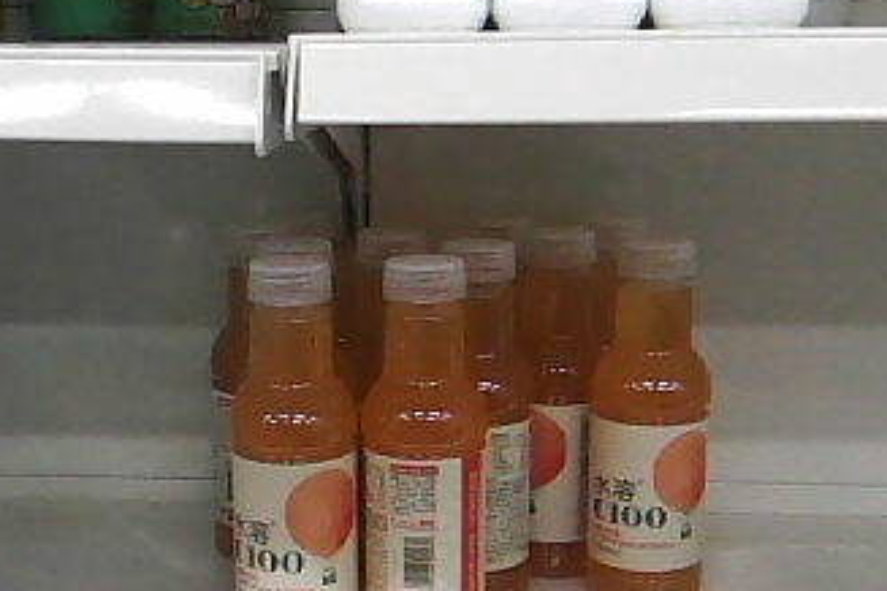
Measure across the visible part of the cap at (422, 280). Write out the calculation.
Physical size ≈ 3.8 cm
Opposite edges: (383, 280), (465, 280)
Size in pixels = 465 - 383 = 82 px
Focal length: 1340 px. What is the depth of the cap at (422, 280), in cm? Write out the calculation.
Depth = focal length · physical size / size in pixels = 1340 · 3.8 / 82 = 62.1 cm
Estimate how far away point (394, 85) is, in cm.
46.5
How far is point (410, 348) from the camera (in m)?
0.641
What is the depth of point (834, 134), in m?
0.803
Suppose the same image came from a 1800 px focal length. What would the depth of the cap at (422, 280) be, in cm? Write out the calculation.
Depth = focal length · physical size / size in pixels = 1800 · 3.8 / 82 = 83.4 cm
